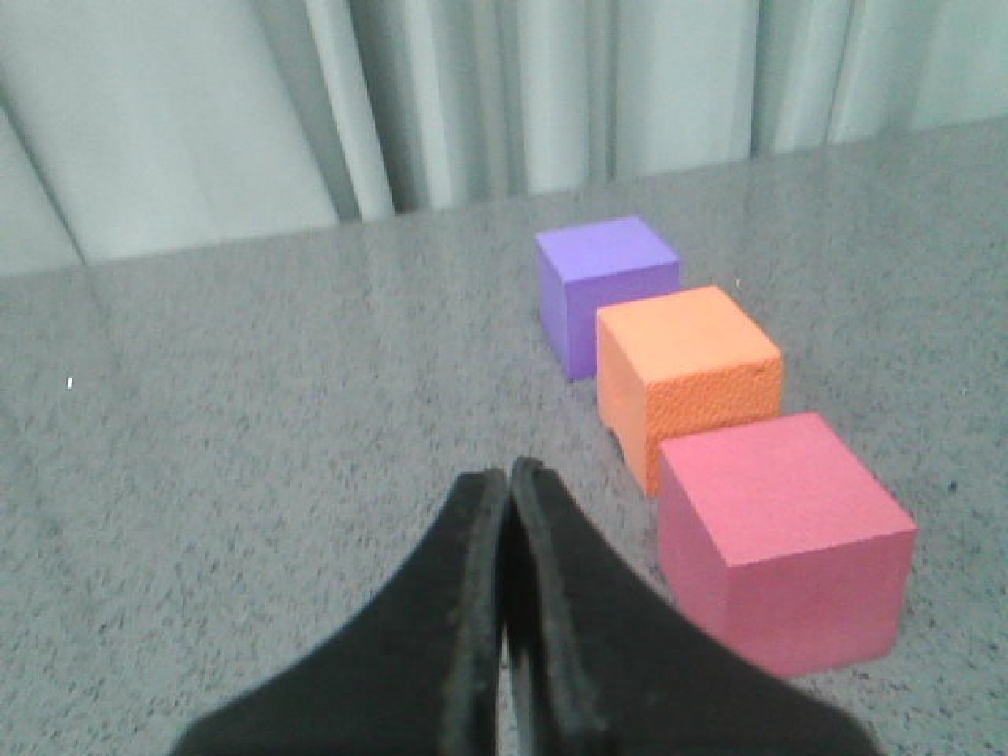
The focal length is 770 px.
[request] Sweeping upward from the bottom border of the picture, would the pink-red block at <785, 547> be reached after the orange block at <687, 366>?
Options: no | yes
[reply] no
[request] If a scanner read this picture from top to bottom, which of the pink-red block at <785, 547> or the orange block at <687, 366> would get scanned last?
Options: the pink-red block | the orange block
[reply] the pink-red block
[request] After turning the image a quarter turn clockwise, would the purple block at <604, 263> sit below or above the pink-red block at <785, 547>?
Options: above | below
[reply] above
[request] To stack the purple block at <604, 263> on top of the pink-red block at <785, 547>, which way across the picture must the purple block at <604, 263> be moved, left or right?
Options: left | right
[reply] right
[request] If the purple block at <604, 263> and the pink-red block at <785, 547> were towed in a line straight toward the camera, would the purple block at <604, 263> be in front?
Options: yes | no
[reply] no
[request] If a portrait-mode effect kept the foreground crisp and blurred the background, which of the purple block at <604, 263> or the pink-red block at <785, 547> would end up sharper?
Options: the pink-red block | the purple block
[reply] the pink-red block
